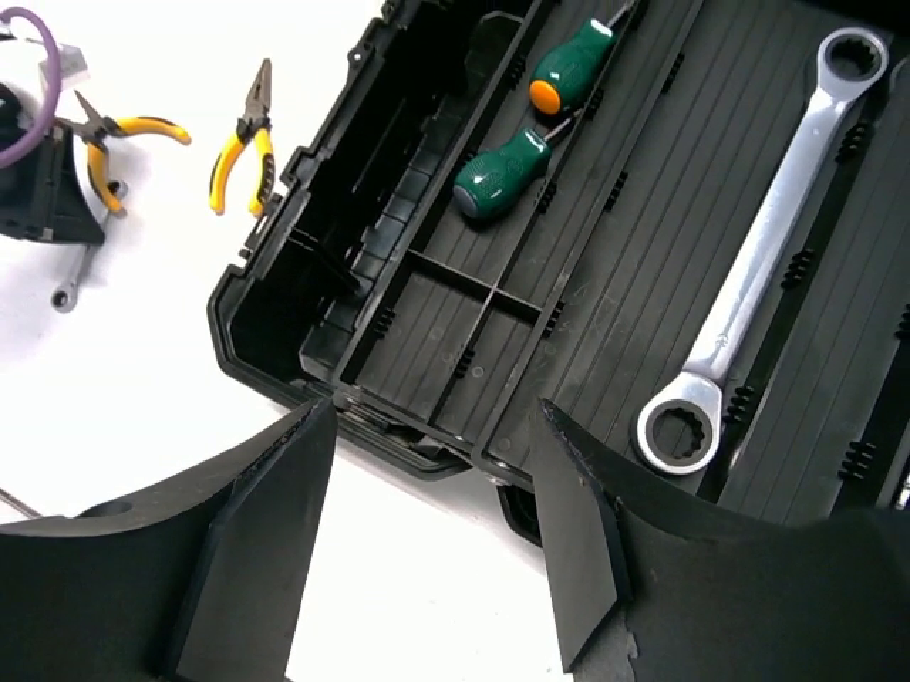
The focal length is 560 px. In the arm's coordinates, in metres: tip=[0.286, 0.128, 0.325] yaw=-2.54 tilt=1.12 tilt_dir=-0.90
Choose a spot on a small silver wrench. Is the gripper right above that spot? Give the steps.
Small silver wrench: at (693, 394)
Where the gripper would land: (469, 437)
Gap right in the picture ≈ 0.097 m
Gap up in the picture ≈ 0.019 m
Picture right, in the arm's axes = (cos(yaw), sin(yaw)) = (cos(-2.54), sin(-2.54)) = (-0.824, -0.566)
Picture up, in the arm's axes = (-sin(yaw), cos(yaw)) = (0.566, -0.824)
Move = gap right * picture right + gap up * picture up = 0.097 * (-0.824, -0.566) + 0.019 * (0.566, -0.824) = (-0.069, -0.071) m
New position = tip + move = (0.286, 0.128) + (-0.069, -0.071) = (0.217, 0.057) m
Distance to move = sqrt((-0.069)^2 + (-0.071)^2) = 0.099 m
Lined up (within 0.02 m)? 0.099 >= 0.02, so no
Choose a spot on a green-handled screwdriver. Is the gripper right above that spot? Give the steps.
Green-handled screwdriver: at (563, 77)
Where the gripper would land: (469, 437)
Gap right in the picture ≈ 0.050 m
Gap up in the picture ≈ 0.208 m
Picture right, in the arm's axes = (cos(yaw), sin(yaw)) = (cos(-2.54), sin(-2.54)) = (-0.824, -0.566)
Picture up, in the arm's axes = (-sin(yaw), cos(yaw)) = (0.566, -0.824)
Move = gap right * picture right + gap up * picture up = 0.050 * (-0.824, -0.566) + 0.208 * (0.566, -0.824) = (0.077, -0.200) m
New position = tip + move = (0.286, 0.128) + (0.077, -0.200) = (0.363, -0.072) m
Distance to move = sqrt(0.077^2 + (-0.200)^2) = 0.214 m
Lined up (within 0.02 m)? 0.214 >= 0.02, so no
